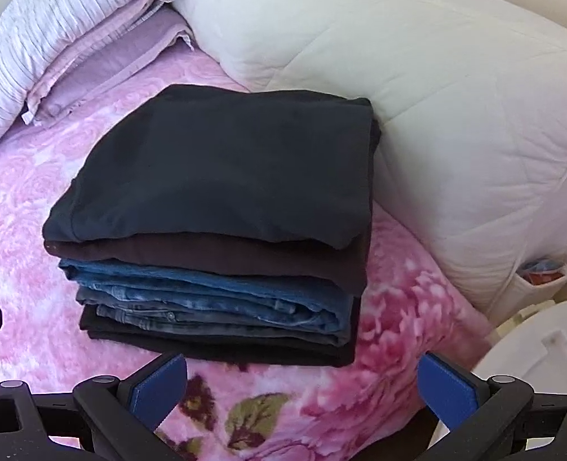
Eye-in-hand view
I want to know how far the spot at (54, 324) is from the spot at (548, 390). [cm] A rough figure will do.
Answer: 64 cm.
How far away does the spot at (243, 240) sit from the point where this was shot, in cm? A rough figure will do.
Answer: 38 cm.
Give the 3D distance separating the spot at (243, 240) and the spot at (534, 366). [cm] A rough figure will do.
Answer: 34 cm.
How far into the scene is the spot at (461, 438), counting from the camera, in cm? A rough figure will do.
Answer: 7 cm.
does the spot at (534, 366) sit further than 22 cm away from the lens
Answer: Yes.
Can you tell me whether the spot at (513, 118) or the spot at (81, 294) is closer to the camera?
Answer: The spot at (513, 118).
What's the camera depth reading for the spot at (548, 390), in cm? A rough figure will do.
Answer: 37 cm.
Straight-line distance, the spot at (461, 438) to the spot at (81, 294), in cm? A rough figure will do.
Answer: 49 cm.
